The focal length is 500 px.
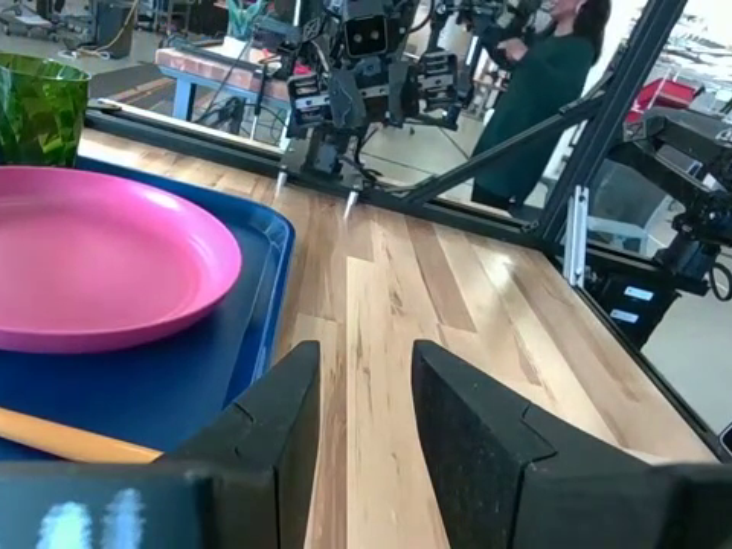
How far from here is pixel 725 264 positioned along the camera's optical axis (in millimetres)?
905

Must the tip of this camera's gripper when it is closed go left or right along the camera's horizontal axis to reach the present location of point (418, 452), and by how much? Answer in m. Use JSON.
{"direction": "right", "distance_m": 0.032}

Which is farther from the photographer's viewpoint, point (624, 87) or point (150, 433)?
point (624, 87)

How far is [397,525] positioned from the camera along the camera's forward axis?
26.8cm

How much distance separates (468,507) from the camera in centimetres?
7.7

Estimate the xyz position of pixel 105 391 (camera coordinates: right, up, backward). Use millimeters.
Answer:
(-153, -69, -278)

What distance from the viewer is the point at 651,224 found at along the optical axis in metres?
2.12

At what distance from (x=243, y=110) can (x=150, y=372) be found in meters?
1.64

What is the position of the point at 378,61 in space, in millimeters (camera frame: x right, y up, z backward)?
(13, 227, -530)

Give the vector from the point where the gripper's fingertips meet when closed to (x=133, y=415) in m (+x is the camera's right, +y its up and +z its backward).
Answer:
(-0.134, -0.060, -0.160)

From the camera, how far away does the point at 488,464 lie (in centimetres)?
7.1

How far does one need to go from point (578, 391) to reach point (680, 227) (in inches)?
20.91

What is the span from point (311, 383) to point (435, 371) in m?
0.02

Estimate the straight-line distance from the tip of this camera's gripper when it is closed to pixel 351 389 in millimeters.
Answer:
254

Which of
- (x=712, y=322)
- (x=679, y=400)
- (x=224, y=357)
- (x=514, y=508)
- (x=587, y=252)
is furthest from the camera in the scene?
(x=712, y=322)

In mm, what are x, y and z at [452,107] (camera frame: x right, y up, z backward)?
(95, 186, -560)

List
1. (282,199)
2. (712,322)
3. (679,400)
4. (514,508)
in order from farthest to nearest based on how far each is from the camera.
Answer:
(712,322), (282,199), (679,400), (514,508)

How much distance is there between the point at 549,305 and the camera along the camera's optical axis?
0.61 m

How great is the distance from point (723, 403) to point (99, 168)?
2956mm

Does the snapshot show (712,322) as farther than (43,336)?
Yes

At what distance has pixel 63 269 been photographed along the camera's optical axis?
352 mm

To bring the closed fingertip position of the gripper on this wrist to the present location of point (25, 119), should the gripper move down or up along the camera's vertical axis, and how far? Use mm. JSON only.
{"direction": "up", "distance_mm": 160}

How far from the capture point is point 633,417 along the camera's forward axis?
0.44 metres

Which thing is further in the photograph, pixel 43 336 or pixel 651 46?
pixel 651 46

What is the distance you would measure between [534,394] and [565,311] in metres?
0.21

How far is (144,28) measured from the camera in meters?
4.46

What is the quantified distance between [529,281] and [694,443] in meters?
0.27
